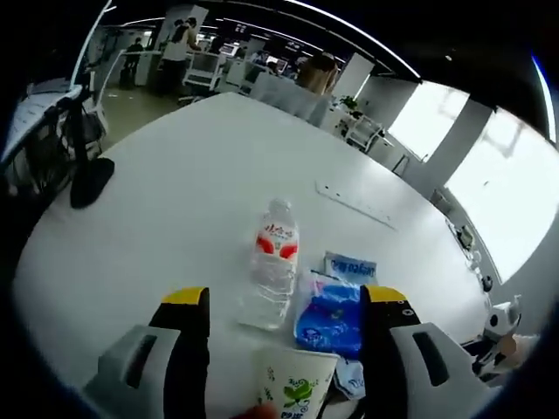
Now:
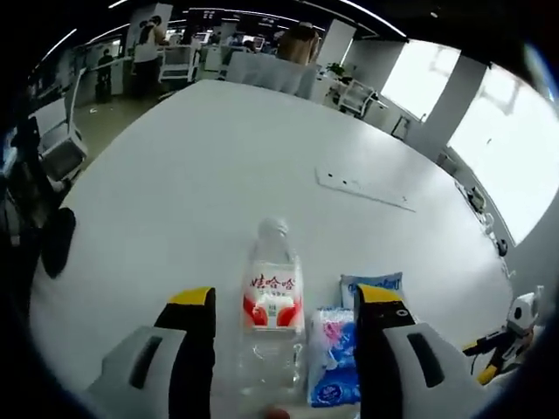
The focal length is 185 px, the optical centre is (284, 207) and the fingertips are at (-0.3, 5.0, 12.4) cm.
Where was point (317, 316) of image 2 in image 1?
[307, 272]
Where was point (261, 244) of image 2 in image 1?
[270, 215]
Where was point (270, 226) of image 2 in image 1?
[278, 203]
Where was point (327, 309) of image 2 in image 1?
[316, 272]
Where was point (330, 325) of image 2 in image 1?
[316, 281]
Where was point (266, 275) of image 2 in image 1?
[276, 225]
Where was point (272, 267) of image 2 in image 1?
[280, 223]
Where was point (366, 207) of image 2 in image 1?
[354, 216]
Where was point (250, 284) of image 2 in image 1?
[263, 228]
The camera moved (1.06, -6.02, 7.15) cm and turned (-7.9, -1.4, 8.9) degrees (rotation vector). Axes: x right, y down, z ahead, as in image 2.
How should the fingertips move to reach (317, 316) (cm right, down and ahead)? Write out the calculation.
In image 1: (307, 272)
Lens distortion: too large to triangulate
Depth ~ 15.7 cm
Right of the camera ~ 3.2 cm
Down from the camera ~ 10.7 cm
From the fingertips = (right, down, depth) - fingertips = (3.2, 10.7, 15.7) - (-0.3, 5.0, 12.4) = (3.5, 5.7, 3.3) cm
Between the fingers? no
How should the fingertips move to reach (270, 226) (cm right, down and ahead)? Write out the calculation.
In image 1: (278, 203)
Lens distortion: small
With the camera's turn undone = (278, 203) rotated by (7.9, 1.4, -8.9) degrees = (280, 178)
Shift in y = 178 - 226 = -48 px
Pixels from centre = 178 - 207 = -29 px
Depth = (focal length * move down - pixels from centre * move ahead) / shift = (185 * (-6.02) - (-29) * 7.15) / (-48) = (-1113.7 - (-207.35)) / (-48) = -906.35 / (-48) = 18.9 cm
Right of the camera = (x - centre x) * depth / focal length = (270 - 284) * 18.9 / 185 = -1.4 cm
Down from the camera = (y - centre y) * depth / focal length = (226 - 207) * 18.9 / 185 = 1.9 cm
From the fingertips = (right, down, depth) - fingertips = (-1.4, 1.9, 18.9) - (-0.3, 5.0, 12.4) = (-1.1, -3.1, 6.5) cm
Between the fingers? no
